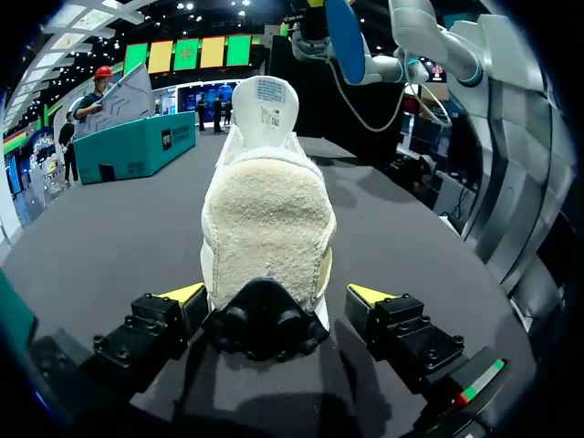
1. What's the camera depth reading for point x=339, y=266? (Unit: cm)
Roughly 18.4 cm.
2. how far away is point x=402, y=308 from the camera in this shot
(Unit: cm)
Roughly 6.4 cm.
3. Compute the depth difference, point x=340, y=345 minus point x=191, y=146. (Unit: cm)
Roughly -49.2 cm.
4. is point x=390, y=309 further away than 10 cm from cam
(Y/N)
N.
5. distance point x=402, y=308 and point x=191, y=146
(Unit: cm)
Roughly 73.3 cm.
